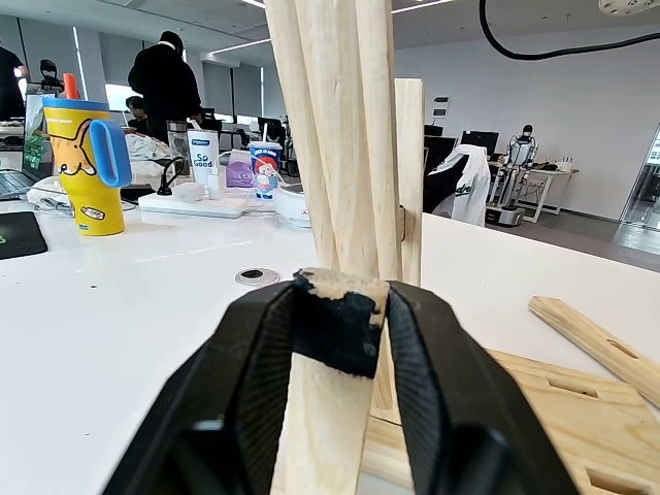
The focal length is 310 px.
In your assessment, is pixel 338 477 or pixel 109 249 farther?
pixel 109 249

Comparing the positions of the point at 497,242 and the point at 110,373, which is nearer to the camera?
the point at 110,373

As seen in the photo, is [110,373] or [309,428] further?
[110,373]

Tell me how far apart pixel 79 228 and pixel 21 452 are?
1.506 feet

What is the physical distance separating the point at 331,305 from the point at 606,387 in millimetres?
277

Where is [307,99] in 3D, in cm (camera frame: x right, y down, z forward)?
(-1.0, -5.7, 10.5)

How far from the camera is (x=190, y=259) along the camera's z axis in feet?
1.527

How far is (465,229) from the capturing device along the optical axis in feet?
2.499

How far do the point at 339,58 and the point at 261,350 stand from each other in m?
0.088

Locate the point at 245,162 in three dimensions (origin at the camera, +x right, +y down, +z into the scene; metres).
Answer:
(-0.303, -0.360, 1.040)

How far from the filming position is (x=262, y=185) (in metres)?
0.912

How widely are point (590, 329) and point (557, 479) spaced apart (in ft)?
1.233

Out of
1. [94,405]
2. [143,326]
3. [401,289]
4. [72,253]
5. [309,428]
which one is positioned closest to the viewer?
[401,289]

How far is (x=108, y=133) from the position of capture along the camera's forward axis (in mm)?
458

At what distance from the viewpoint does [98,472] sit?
0.175 m

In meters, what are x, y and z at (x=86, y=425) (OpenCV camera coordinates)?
(-0.163, 0.100, 0.202)

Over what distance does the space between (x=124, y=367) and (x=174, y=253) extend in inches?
10.62

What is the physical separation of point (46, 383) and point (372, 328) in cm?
27.2

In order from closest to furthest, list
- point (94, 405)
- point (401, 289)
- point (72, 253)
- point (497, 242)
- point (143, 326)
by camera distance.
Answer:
1. point (401, 289)
2. point (94, 405)
3. point (143, 326)
4. point (72, 253)
5. point (497, 242)

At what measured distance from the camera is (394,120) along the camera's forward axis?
10.4cm

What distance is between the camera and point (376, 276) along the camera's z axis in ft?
0.442

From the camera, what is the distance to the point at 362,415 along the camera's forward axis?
102mm

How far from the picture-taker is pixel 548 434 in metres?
0.050
